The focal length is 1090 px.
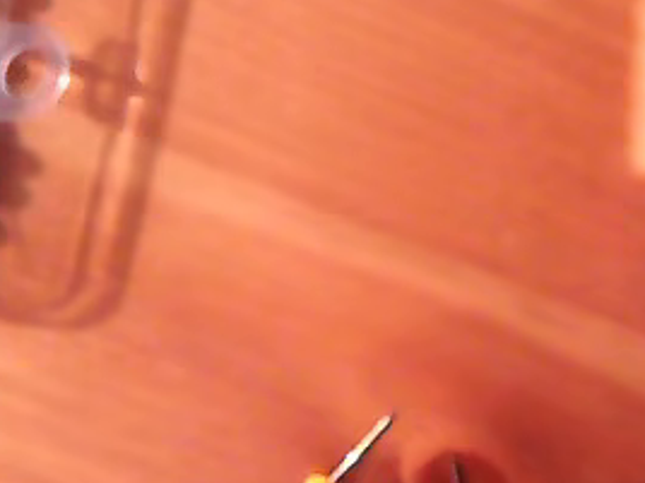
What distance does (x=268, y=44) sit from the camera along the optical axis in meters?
0.120

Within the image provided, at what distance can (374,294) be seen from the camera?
124 mm

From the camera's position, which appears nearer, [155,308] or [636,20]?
[636,20]

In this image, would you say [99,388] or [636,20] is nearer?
[636,20]

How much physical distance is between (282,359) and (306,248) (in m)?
0.014

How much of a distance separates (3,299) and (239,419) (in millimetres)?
31

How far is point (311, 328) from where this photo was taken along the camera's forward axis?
0.127 meters

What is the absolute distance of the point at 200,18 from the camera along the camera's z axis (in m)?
0.121

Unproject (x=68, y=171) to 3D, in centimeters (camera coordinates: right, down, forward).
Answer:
(-2.8, -0.8, 13.0)

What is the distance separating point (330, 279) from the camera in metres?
0.125

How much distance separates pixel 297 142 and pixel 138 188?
1.9 cm

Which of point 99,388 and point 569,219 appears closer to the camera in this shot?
point 569,219

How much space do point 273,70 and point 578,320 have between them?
43mm

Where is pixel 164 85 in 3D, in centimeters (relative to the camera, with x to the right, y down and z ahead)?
(-1.7, -1.7, 12.4)

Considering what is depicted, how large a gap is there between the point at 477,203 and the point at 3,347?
0.200ft

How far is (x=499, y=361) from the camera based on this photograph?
0.122 metres

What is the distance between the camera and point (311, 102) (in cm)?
12.0

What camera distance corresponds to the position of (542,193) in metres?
0.116

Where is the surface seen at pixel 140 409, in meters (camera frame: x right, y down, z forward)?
(-0.022, 0.021, 0.136)

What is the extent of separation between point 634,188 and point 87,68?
0.198ft

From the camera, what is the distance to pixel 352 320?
0.126 metres
